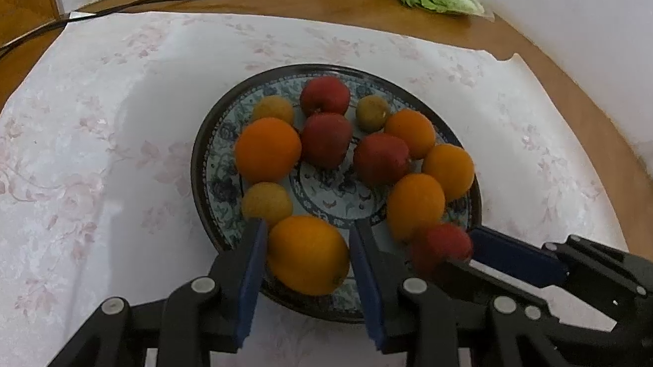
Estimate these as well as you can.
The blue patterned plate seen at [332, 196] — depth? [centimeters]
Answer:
About 17.1 centimeters.
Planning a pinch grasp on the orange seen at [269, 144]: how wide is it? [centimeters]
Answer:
Something like 3.1 centimeters.
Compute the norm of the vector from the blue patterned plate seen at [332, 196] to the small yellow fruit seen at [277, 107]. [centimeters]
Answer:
About 6.1 centimeters.
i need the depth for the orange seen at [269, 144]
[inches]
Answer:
Depth: 5.8 inches.
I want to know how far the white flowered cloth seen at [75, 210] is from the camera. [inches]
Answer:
Approximately 5.3 inches.
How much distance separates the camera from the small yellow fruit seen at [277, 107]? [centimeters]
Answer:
It's 17.6 centimeters away.
